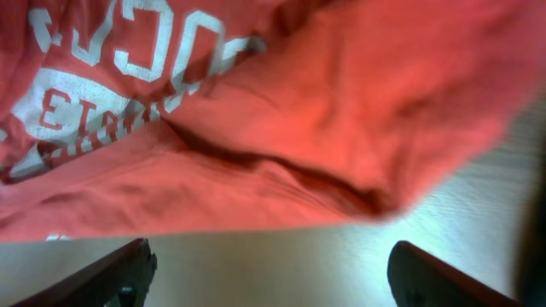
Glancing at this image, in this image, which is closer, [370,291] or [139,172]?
[139,172]

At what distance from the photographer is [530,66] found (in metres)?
0.121

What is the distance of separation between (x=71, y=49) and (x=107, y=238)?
0.488 ft

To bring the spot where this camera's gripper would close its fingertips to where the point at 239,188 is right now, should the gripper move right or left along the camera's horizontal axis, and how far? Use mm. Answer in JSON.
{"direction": "left", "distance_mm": 20}

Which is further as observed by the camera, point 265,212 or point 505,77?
point 265,212

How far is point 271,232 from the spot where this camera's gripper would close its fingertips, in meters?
0.120

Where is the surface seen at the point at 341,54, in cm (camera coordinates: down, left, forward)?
(-4.7, -3.4, 13.0)

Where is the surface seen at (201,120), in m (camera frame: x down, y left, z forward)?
(-0.019, 0.041, 0.165)

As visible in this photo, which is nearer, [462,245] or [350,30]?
[350,30]

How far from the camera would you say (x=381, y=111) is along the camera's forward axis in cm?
14.6

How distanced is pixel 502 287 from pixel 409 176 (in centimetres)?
13.8

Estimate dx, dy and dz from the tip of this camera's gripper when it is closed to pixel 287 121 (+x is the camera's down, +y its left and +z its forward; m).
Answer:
(-0.052, -0.009, 0.060)

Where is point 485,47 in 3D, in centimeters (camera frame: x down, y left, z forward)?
(-4.8, -9.7, 12.4)

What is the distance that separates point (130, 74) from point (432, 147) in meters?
0.183

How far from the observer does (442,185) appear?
0.608 ft

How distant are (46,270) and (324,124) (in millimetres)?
283

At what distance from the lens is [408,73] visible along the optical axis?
0.440 ft

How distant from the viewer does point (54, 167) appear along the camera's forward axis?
19.0 centimetres

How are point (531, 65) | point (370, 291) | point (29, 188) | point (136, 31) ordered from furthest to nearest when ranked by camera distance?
point (370, 291), point (29, 188), point (136, 31), point (531, 65)

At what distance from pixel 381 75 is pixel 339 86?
0.021 metres

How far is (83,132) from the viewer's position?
19.2 centimetres

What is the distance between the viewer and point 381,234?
20.3 centimetres

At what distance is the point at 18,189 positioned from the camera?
0.630 ft

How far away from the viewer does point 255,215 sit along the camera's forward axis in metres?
0.189

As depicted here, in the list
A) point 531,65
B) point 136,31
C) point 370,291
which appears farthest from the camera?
point 370,291

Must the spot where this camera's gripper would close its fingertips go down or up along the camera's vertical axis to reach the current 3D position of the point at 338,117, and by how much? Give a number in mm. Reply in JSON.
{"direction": "up", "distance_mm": 54}

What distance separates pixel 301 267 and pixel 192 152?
12.8cm
